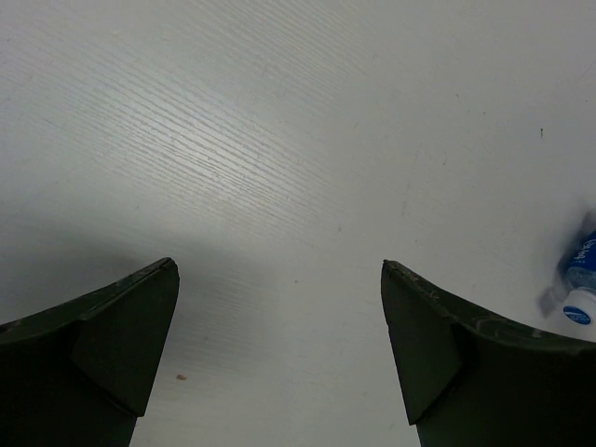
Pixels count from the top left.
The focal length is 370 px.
Prompt: Say the depth of point (485,24). Use cm.
Response: 32.2

Prompt: From this vantage point, how far off is point (551,275) (cm)?
Response: 40.4

Prompt: Report the depth value at point (99,382). Use cm.
Response: 8.9

Prompt: Is point (129,172) nearer the camera than point (520,118) is? (yes/no)
Response: Yes

Prompt: What's the distance from my viewpoint to point (499,338) (cm)?
Response: 7.0

